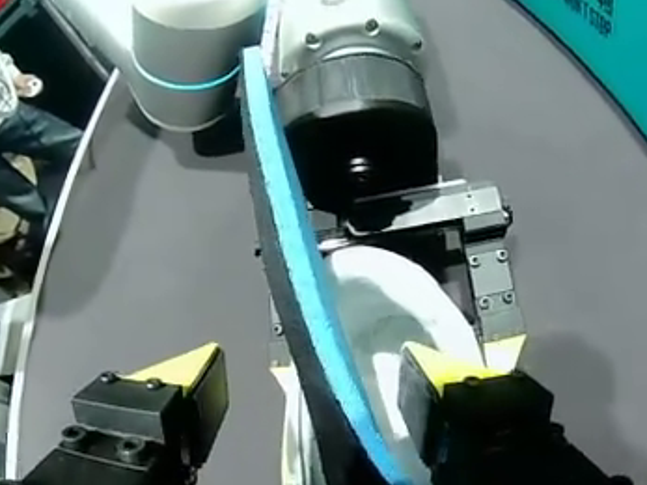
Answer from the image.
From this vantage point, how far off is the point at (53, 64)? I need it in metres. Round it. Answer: 1.51 m
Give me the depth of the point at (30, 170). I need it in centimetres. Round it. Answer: 146 cm
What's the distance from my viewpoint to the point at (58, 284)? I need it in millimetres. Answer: 372 mm
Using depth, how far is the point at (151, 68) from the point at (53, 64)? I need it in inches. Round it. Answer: 75 in
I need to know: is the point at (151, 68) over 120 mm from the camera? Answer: Yes
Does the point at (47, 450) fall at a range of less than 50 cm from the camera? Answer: Yes
